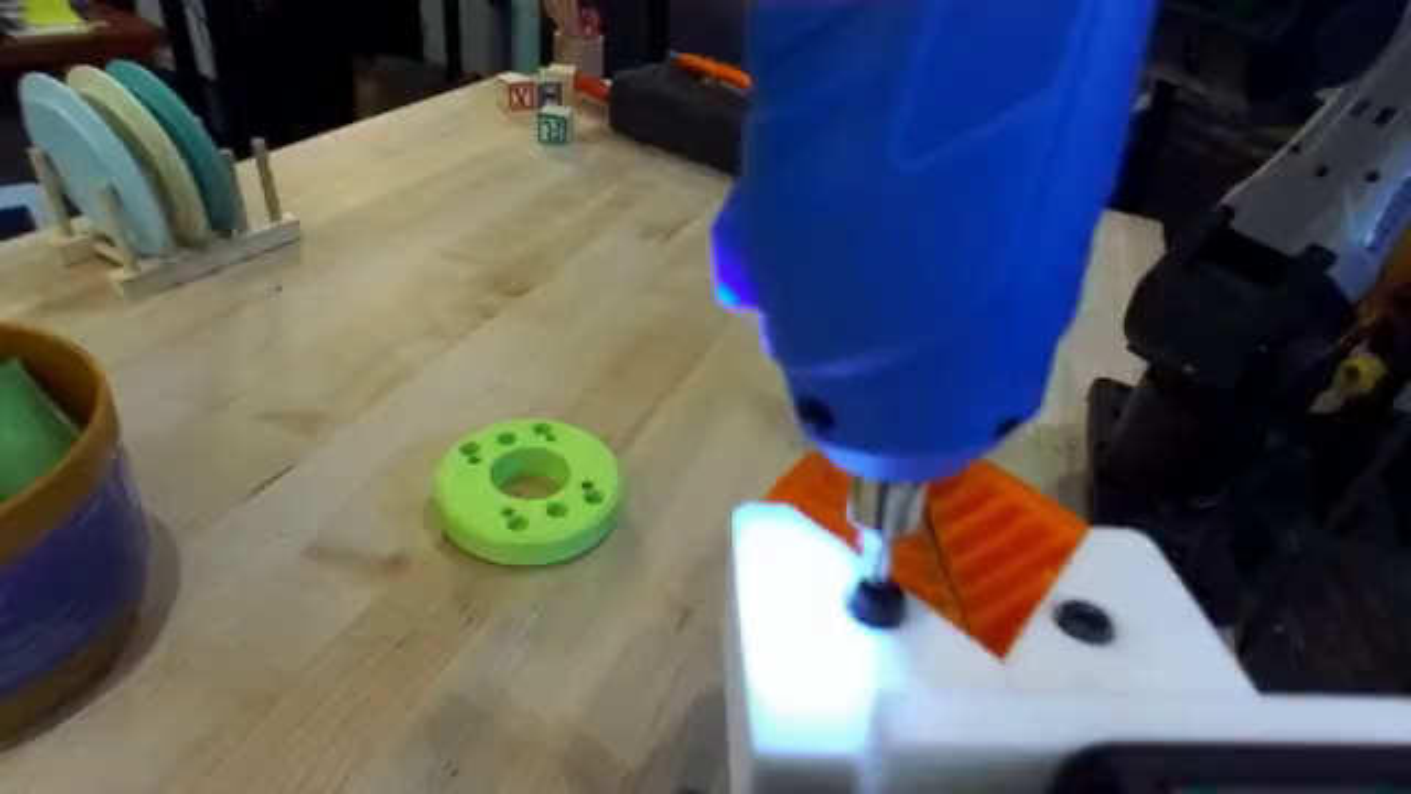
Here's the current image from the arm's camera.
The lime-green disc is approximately 85 mm in width.
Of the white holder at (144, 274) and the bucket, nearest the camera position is the bucket.
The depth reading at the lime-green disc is 407 mm.
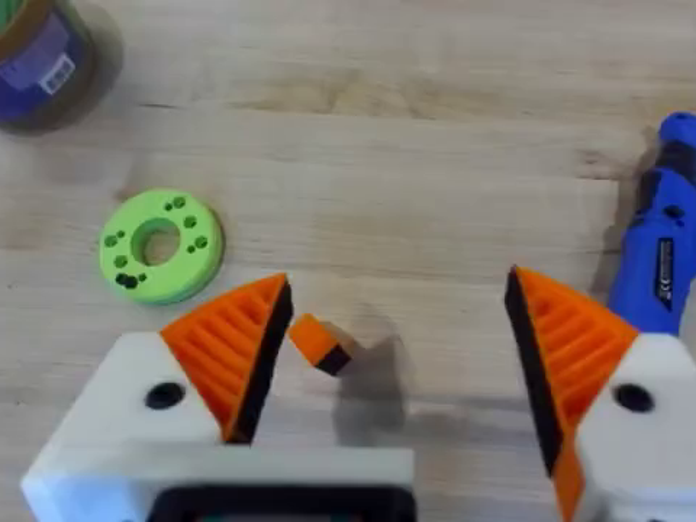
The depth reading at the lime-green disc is 387 mm.
